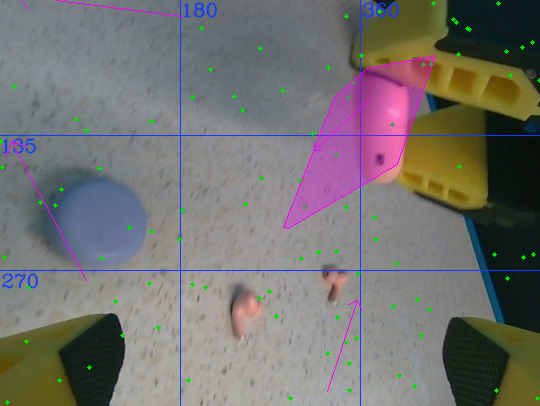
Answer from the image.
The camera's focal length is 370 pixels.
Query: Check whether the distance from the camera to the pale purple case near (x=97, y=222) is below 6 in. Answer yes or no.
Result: No
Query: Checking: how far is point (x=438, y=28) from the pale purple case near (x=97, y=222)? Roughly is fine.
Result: 7 in
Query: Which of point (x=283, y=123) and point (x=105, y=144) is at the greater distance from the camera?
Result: Point (x=283, y=123)
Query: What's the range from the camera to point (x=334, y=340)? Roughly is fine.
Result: 12 in
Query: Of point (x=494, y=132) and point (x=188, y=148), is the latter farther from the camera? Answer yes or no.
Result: Yes
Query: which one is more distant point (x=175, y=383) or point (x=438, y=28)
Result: Point (x=175, y=383)
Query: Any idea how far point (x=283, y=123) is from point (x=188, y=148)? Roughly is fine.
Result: 5 in
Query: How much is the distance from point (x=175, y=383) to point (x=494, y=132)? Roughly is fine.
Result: 9 in
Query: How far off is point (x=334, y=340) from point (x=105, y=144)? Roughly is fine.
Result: 9 in
